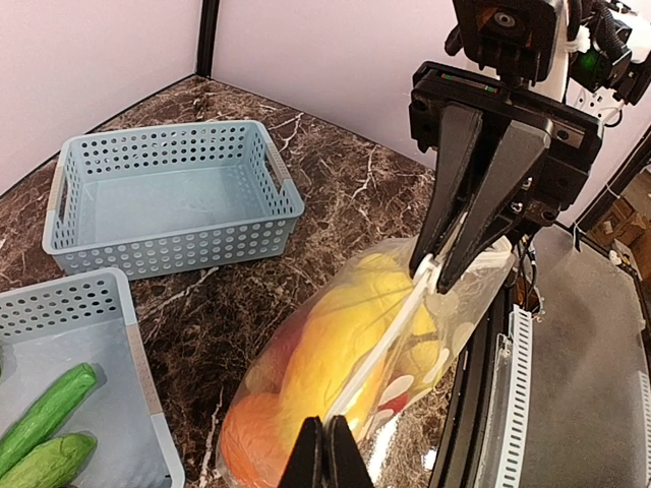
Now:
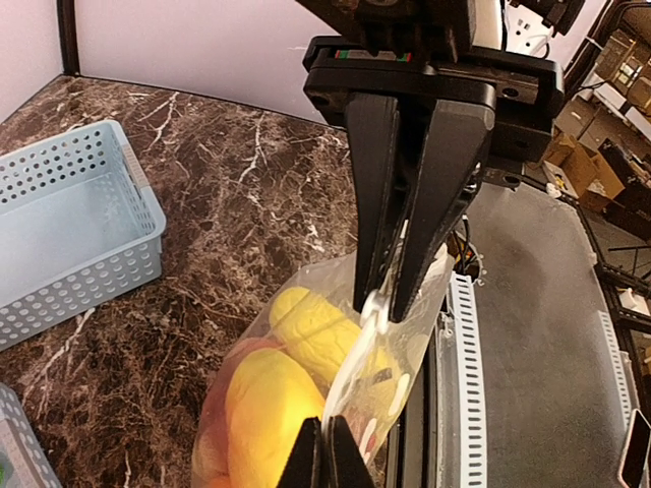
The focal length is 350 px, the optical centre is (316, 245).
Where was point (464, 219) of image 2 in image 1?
[532, 263]
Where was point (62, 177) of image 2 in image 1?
[202, 158]
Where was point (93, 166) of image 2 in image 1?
[230, 155]
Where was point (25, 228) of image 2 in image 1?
[161, 191]
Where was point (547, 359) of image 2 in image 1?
[586, 398]
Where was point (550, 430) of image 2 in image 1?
[579, 460]
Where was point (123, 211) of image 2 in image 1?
[253, 198]
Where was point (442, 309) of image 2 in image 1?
[505, 333]
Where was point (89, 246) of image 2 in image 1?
[220, 218]
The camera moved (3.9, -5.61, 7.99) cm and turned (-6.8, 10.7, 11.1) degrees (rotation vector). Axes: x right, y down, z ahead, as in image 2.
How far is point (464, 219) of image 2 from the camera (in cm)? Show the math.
Match in image 1: (532, 263)
Lens distortion: too large to triangulate
Depth ≈ 51.7 cm
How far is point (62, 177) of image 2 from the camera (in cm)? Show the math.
Match in image 1: (202, 158)
Lens distortion: too large to triangulate
Depth ≈ 36.6 cm
